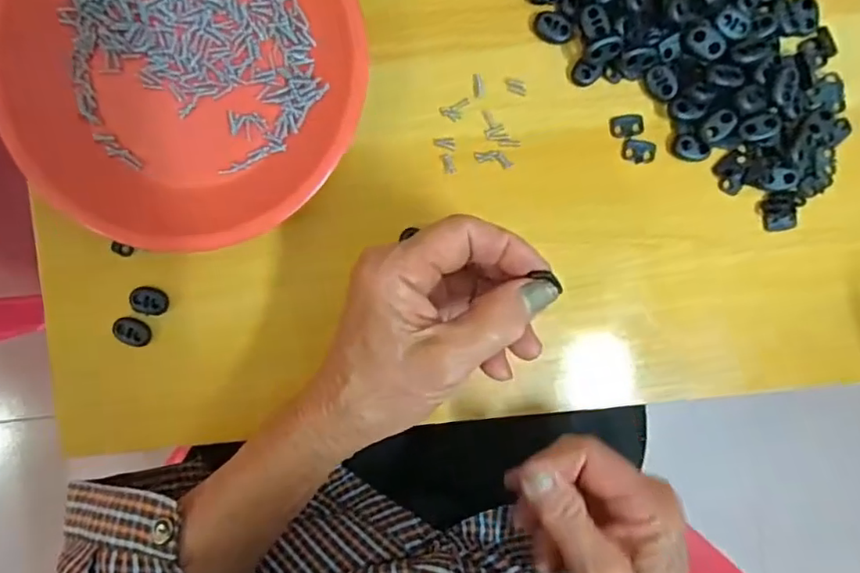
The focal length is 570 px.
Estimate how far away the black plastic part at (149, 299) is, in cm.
32.8
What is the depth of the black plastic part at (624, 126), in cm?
32.8
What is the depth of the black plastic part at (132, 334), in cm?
33.0
